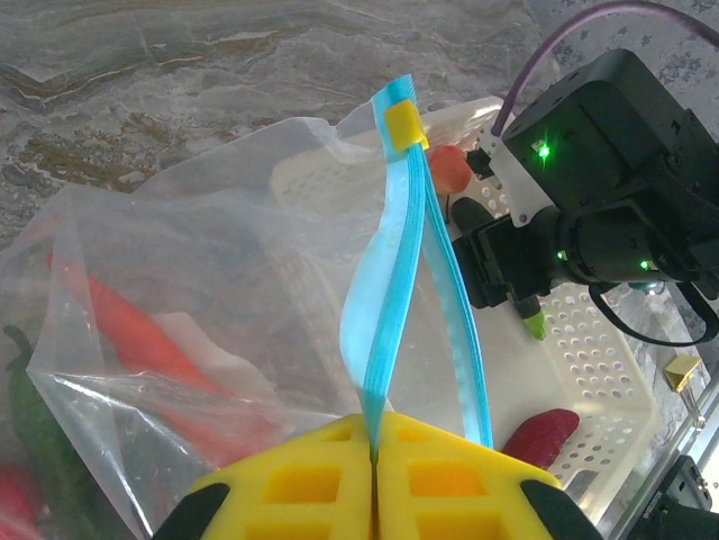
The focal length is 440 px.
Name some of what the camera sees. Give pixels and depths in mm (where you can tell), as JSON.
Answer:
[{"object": "green vegetable", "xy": [34, 417], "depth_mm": 248}, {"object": "bag", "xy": [203, 259], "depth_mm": 314}, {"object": "zipper", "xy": [390, 282]}]

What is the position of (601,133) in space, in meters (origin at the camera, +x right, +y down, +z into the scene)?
(0.113, -0.066, 0.209)

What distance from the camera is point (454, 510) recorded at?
0.189ft

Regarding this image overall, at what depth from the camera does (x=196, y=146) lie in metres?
0.34

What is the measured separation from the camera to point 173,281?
0.987 feet

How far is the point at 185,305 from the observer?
30.0 cm

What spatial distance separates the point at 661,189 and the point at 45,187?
356 mm

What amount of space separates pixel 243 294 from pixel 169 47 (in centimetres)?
20.5

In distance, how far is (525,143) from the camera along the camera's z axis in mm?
234

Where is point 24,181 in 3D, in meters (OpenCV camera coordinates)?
(-0.217, -0.057, 0.277)

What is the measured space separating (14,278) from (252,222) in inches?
5.90

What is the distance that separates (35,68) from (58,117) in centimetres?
3.7

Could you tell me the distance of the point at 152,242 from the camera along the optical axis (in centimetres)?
30.0

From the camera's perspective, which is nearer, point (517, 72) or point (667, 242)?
point (667, 242)

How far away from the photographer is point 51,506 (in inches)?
9.41

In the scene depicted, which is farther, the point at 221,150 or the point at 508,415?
the point at 508,415

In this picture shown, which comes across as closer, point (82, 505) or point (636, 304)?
point (82, 505)

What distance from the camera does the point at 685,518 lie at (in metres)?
0.47
